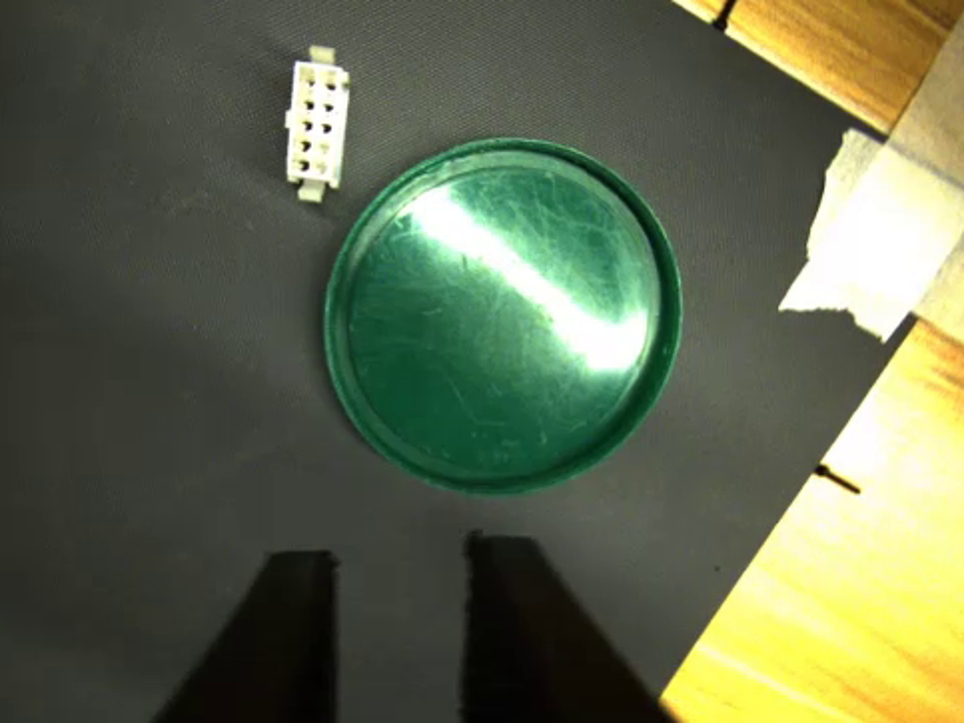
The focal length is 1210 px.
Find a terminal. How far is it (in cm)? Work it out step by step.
Pixel: (316, 124)
Edge pixels: (308, 202), (324, 49)
Apparent span = √((324 − 308)² + (202 − 49)²) = 154 px
Actual span ≈ 3.0 cm
Distance from the camera = focal length × actual span ÷ apparent span = 1210 × 3.0 ÷ 154 = 23.6 cm
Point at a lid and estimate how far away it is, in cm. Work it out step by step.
Pixel: (503, 314)
Edge pixels: (421, 478), (583, 154)
Apparent span = √((583 − 421)² + (478 − 154)²) = 362 px
Actual span ≈ 7.7 cm
Distance from the camera = focal length × actual span ÷ apparent span = 1210 × 7.7 ÷ 362 = 25.7 cm
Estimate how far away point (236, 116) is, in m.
0.25
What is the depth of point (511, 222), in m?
0.26
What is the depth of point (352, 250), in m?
0.26
